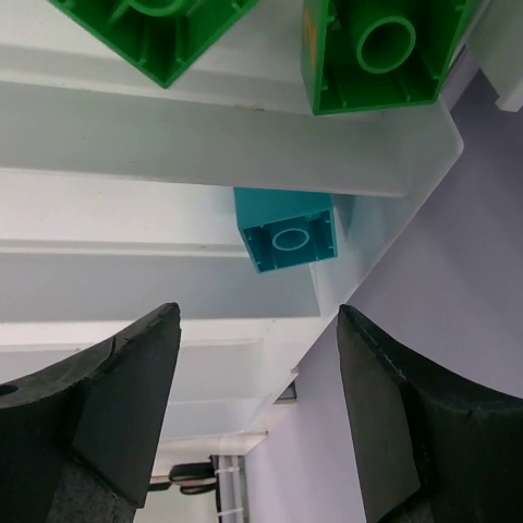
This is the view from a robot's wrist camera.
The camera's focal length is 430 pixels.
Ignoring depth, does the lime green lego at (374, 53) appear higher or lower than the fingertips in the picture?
higher

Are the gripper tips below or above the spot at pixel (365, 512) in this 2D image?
above

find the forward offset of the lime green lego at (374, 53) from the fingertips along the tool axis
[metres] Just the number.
0.017

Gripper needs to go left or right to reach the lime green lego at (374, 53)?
right

